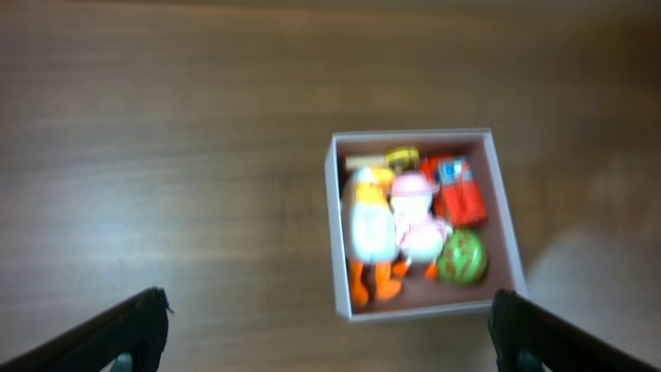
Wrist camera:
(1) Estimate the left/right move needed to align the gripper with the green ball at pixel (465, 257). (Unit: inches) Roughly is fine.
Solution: Just about 6 in right.
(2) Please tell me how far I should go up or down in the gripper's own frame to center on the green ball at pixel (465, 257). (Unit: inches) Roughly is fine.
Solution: The gripper should go 7 in down.
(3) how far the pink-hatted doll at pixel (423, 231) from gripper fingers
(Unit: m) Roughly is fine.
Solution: It's 0.30 m.
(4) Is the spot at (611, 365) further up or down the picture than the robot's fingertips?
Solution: In the picture, the spot at (611, 365) appears further down.
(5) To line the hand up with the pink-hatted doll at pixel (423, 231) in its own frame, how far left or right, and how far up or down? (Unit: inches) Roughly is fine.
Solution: Shift 4 in right and 5 in down.
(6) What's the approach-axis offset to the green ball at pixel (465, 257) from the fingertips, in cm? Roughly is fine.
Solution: Estimated 23 cm.
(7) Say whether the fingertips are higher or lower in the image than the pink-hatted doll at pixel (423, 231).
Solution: In the image, the fingertips appear lower than the pink-hatted doll at pixel (423, 231).
